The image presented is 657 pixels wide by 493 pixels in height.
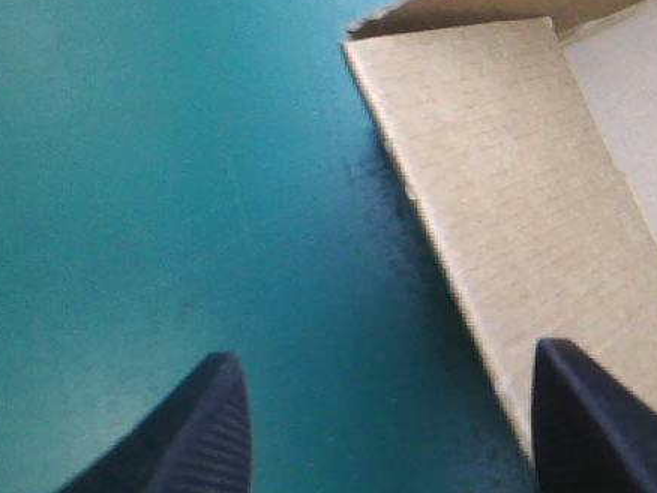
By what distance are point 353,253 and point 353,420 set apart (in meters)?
0.068

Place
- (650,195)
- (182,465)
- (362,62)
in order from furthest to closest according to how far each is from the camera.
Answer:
(650,195) > (362,62) > (182,465)

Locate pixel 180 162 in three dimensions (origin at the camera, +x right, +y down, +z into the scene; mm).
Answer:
(-63, -36, 323)

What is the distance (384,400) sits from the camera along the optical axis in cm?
30.8

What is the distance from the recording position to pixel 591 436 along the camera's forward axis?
0.090 meters

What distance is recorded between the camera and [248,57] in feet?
1.051

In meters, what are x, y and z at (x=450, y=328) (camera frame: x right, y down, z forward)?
(0.050, 0.034, 0.305)

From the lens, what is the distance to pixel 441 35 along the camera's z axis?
8.47 inches

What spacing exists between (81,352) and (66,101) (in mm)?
109

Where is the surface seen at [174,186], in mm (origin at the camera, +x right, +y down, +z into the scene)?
(-66, -26, 323)

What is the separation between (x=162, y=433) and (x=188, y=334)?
0.231 m

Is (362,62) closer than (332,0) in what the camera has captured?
Yes

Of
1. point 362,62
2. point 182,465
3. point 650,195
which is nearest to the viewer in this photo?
point 182,465

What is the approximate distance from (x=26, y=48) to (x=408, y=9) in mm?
205

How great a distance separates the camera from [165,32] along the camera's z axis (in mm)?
325

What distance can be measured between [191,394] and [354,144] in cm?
22.2

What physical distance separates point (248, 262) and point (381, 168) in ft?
0.227

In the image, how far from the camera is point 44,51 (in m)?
0.332

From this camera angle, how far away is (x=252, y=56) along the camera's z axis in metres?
0.320

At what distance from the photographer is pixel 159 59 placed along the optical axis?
1.067 feet

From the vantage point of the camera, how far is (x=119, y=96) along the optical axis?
0.327 metres

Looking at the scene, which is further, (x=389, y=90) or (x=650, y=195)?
(x=650, y=195)

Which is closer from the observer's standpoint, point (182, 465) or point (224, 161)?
point (182, 465)
